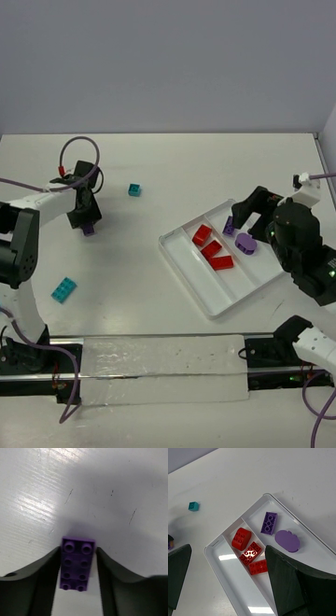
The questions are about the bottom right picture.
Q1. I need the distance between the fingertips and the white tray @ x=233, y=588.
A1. 0.287 m away.

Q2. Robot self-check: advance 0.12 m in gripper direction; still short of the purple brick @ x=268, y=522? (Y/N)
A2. Y

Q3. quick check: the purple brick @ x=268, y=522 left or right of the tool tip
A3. Right, as far as I can tell.

